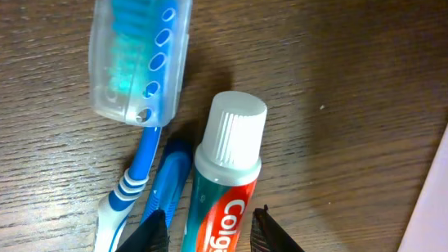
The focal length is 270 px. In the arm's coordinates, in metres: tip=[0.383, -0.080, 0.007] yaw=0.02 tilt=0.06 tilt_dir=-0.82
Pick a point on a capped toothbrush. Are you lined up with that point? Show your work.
Capped toothbrush: at (139, 55)
Spot straight below the gripper: (209, 222)
Offset right in the picture ~ -0.017 m
Offset up in the picture ~ 0.060 m
Picture right, in the arm's axes = (cos(yaw), sin(yaw)) = (cos(0.02), sin(0.02)) = (1.000, 0.020)
Picture up, in the arm's axes = (-sin(yaw), cos(yaw)) = (-0.020, 1.000)
Move = offset right * picture right + offset up * picture up = -0.017 * (1.000, 0.020) + 0.060 * (-0.020, 1.000) = (-0.018, 0.060) m
Target = tip + move = (0.383, -0.080) + (-0.018, 0.060) = (0.365, -0.020) m
Length of the move = sqrt((-0.018)**2 + 0.060**2) = 0.063 m
Lined up (within 0.02 m)? 0.063 >= 0.02, so no
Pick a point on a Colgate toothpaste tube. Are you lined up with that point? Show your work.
Colgate toothpaste tube: at (223, 185)
Spot straight below the gripper: (209, 222)
Offset right in the picture ~ 0.004 m
Offset up in the picture ~ 0.024 m
Picture right, in the arm's axes = (cos(yaw), sin(yaw)) = (cos(0.02), sin(0.02)) = (1.000, 0.020)
Picture up, in the arm's axes = (-sin(yaw), cos(yaw)) = (-0.020, 1.000)
Move = offset right * picture right + offset up * picture up = 0.004 * (1.000, 0.020) + 0.024 * (-0.020, 1.000) = (0.004, 0.024) m
Target = tip + move = (0.383, -0.080) + (0.004, 0.024) = (0.387, -0.056) m
Length of the move = sqrt(0.004**2 + 0.024**2) = 0.024 m
Lined up (within 0.02 m)? 0.024 >= 0.02, so no
